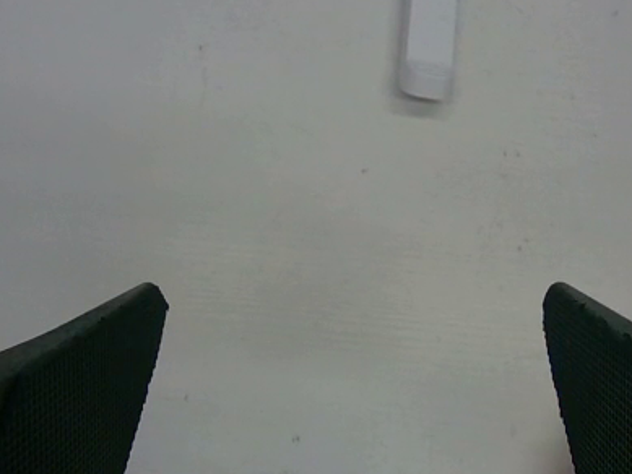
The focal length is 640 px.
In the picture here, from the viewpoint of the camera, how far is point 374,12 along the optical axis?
397mm

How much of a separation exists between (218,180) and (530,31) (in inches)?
8.66

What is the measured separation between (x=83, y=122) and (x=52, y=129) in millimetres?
17

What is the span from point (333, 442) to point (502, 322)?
11.5cm

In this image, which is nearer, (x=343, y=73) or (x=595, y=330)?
(x=595, y=330)

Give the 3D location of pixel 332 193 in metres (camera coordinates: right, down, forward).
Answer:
(0.010, -0.025, 0.369)

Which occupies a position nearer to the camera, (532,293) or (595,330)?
(595,330)

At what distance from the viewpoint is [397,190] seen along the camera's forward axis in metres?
0.37

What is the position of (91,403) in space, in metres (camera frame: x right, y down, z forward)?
(-0.040, 0.030, 0.119)

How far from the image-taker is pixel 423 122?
38.0 centimetres

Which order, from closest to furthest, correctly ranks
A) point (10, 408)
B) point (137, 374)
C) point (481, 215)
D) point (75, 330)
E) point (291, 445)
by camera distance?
point (10, 408) < point (75, 330) < point (137, 374) < point (291, 445) < point (481, 215)

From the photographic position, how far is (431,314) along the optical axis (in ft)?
1.16

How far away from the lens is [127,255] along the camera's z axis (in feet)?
1.18

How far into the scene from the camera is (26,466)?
99mm

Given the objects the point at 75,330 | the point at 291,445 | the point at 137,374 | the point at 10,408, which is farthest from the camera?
the point at 291,445

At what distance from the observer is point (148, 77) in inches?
15.18

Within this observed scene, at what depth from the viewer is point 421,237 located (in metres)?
0.36

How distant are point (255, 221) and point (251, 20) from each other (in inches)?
5.07

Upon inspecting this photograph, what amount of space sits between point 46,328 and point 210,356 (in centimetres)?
8.8

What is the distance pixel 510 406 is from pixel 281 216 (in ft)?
0.55

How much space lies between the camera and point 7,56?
38.8 cm

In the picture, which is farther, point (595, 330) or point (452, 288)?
point (452, 288)

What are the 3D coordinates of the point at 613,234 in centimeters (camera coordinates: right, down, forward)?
(17.9, -0.1, 36.5)
